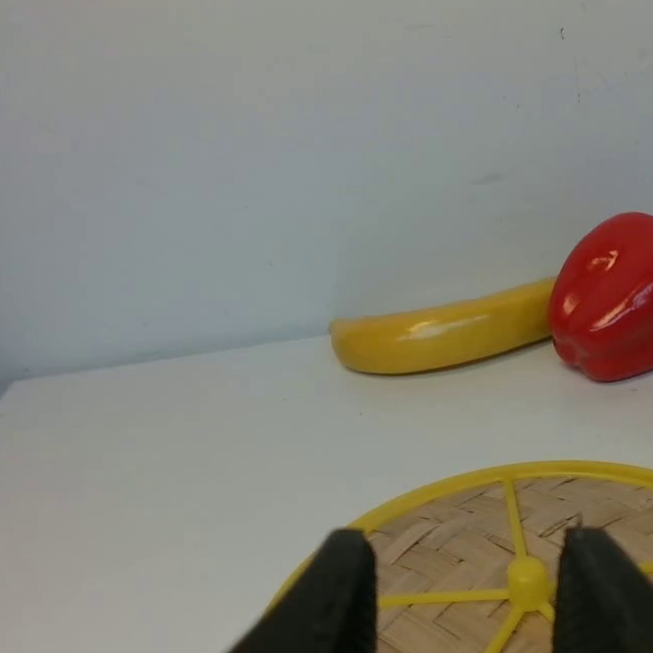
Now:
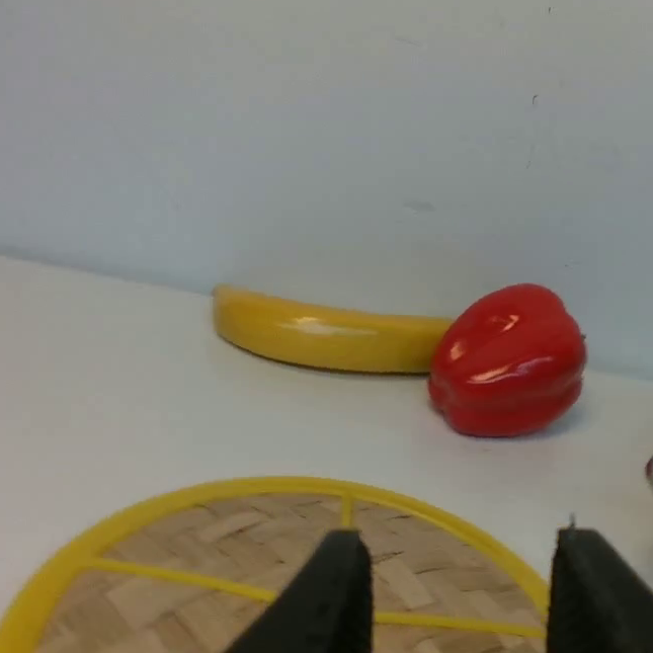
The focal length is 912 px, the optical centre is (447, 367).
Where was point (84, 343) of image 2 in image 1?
[230, 418]
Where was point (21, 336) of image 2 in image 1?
[174, 431]
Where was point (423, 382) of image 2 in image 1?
[549, 346]
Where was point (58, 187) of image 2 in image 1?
[161, 287]
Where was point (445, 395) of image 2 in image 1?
[574, 351]
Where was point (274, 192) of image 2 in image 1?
[349, 219]
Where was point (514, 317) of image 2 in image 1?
[614, 252]
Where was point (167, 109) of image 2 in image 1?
[227, 180]
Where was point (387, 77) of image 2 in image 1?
[412, 69]
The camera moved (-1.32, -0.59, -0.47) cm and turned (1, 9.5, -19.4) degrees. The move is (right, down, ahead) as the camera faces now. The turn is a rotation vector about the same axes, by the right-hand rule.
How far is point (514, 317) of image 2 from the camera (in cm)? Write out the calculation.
Same point in image 1: (614, 252)
Lens distortion: small
With the camera's turn undone = (614, 252) rotated by (-1, -9.5, 19.4) degrees = (489, 306)
Disparity in x = 489 - 514 = -25 px
Pixels from centre = 489 - 447 = 42 px
Depth = (focal length × move right - pixels from centre × move ahead) / disparity = (912 × (-1.32) - 42 × (-0.47)) / (-25) = (-1203.84 - (-19.74)) / (-25) = -1184.1 / (-25) = 47.4 cm
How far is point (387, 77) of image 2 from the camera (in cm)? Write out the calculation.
Same point in image 1: (412, 69)
Lens distortion: small
With the camera's turn undone = (412, 69) rotated by (-1, -9.5, 19.4) degrees = (362, 63)
Disparity in x = 362 - 387 = -25 px
Pixels from centre = 362 - 447 = -85 px
Depth = (focal length × move right - pixels from centre × move ahead) / disparity = (912 × (-1.32) - (-85) × (-0.47)) / (-25) = (-1203.84 - 39.95) / (-25) = -1243.79 / (-25) = 49.8 cm
